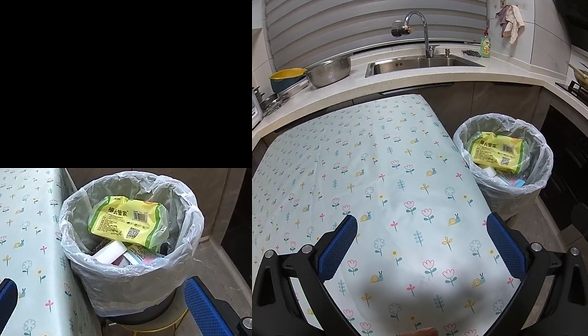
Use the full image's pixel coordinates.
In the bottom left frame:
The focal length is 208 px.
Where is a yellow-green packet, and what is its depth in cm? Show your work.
Pixel: (127, 221)
Edges: (124, 243), (137, 200)
Span in the image = sqrt((137 - 124)^2 + (243 - 200)^2) = 45 px
Real span: about 8.9 cm
Distance = focal length * real span / span in the image = 208 * 8.9 / 45 = 41.1 cm
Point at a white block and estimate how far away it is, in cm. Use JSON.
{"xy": [110, 251], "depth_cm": 42.2}
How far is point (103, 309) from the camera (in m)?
0.363
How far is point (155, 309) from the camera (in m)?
0.440
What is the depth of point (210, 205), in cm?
98.0
